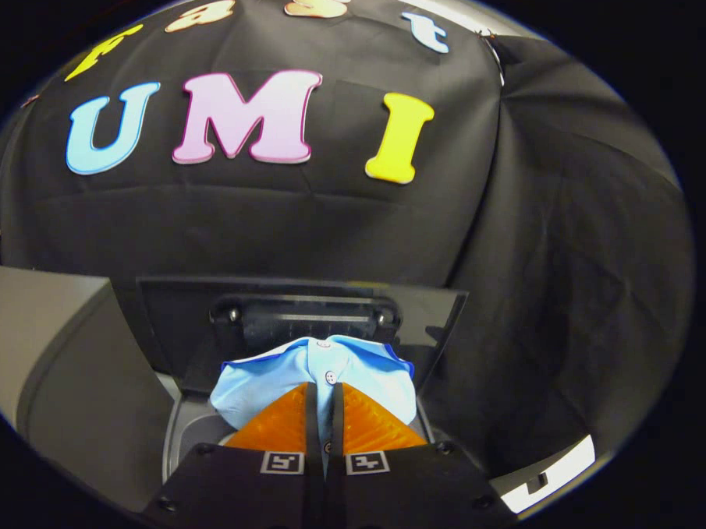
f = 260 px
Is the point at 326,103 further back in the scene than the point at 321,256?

no

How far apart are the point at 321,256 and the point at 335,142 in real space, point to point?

~359 millimetres

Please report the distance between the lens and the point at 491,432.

~610 millimetres

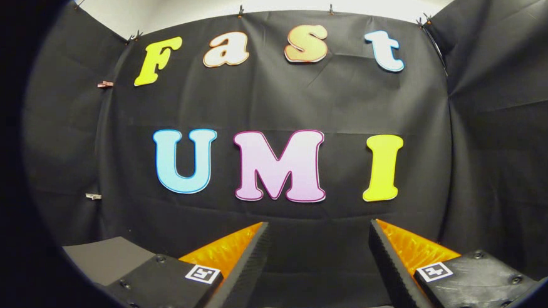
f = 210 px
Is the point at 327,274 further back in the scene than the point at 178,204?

no

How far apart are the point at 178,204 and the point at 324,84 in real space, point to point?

~878 millimetres

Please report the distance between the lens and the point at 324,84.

~780 millimetres

